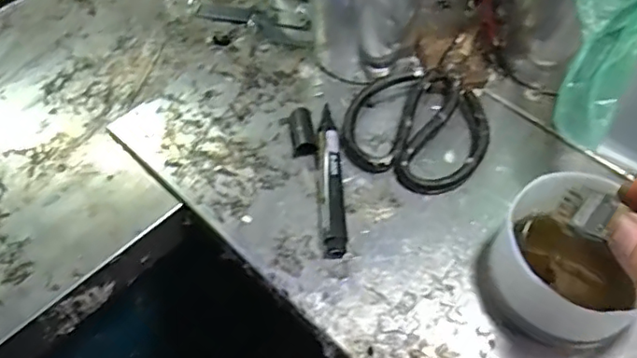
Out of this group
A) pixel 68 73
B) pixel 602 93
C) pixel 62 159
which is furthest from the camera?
pixel 68 73

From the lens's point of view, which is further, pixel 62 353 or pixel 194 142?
pixel 62 353

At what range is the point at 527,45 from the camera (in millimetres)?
462

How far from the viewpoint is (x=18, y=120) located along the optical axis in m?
0.459

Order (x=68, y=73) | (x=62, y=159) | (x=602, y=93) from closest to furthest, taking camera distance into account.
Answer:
(x=602, y=93) → (x=62, y=159) → (x=68, y=73)

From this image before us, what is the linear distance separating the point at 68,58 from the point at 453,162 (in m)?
0.343

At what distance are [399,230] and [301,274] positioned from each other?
7.5 cm

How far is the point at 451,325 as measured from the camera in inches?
14.15

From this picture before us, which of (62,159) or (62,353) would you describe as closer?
(62,159)

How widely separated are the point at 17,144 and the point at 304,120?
225 millimetres

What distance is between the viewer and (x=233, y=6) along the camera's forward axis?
1.764 ft

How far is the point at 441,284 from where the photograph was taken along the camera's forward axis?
37.4 centimetres

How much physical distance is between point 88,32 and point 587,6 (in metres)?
0.417

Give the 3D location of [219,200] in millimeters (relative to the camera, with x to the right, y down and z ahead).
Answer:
(-71, 16, 409)

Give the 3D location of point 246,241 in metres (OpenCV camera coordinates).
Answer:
(-0.050, 0.043, 0.391)

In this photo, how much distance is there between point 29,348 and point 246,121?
21.9 centimetres

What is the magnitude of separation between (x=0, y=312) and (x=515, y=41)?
42.8cm

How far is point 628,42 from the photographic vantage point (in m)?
0.313

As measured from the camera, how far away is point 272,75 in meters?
0.479

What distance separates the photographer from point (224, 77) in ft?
1.571

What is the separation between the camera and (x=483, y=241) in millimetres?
391

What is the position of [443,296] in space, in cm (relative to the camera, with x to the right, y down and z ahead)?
(8.1, 7.6, 37.0)

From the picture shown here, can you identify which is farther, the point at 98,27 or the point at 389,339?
the point at 98,27
